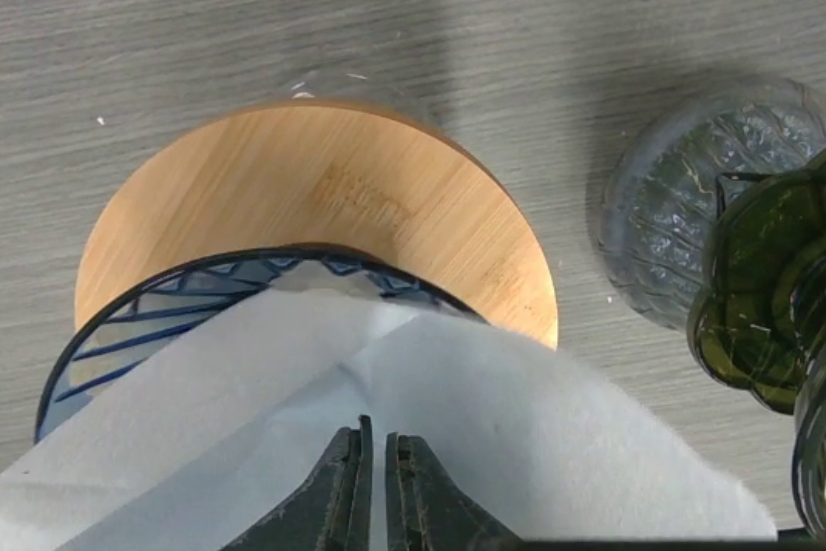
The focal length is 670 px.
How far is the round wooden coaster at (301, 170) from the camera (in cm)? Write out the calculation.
Physical size ≈ 9.6 cm
Opposite edges: (105, 209), (530, 227)
Size in the image = sqrt((530 - 105)^2 + (227 - 209)^2) = 425 px
Distance = focal length * physical size / size in the image = 670 * 9.6 / 425 = 15.1 cm
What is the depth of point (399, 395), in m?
0.14
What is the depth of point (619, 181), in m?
0.27
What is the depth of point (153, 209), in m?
0.15
